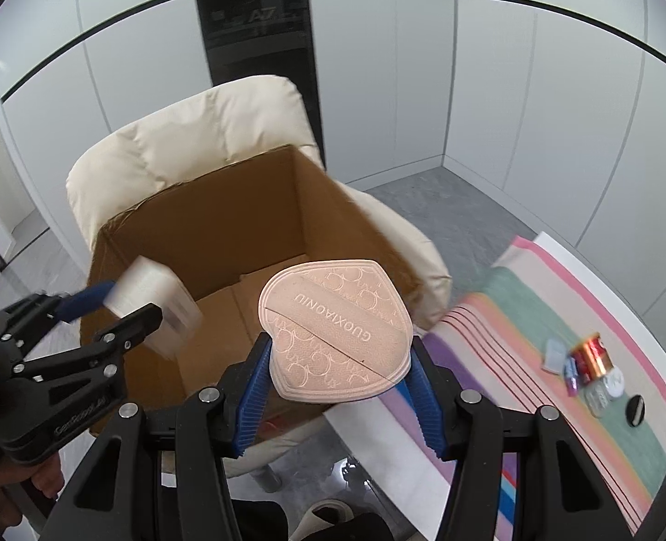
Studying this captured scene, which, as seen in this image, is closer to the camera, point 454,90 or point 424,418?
point 424,418

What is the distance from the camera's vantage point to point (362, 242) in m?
0.288

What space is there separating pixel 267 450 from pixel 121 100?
997mm

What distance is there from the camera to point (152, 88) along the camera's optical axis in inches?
24.32

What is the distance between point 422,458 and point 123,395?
297mm

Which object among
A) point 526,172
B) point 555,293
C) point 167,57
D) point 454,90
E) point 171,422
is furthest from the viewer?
point 454,90

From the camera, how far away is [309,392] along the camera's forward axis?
0.098 meters

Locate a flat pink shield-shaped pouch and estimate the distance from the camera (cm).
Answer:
(335, 332), 11.0 cm

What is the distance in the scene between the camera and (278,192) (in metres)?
0.400

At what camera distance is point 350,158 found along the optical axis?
3.960 feet

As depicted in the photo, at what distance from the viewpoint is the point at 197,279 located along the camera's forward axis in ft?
1.413

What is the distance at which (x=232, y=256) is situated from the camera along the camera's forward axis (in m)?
0.439

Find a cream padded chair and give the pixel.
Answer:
[188, 129]

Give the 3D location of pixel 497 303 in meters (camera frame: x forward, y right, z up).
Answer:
(0.376, 0.247, -0.051)

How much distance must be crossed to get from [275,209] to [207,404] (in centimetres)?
37.7

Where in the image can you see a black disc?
[635, 411]

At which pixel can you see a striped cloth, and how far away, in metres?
(543, 300), 0.371 metres

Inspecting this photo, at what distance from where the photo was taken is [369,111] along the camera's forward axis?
1.070 m

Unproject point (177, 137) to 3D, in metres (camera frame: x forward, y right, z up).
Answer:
(0.440, -0.296, 0.252)

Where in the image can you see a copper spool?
[591,353]

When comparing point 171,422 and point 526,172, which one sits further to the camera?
point 526,172

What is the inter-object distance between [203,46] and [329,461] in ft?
4.122
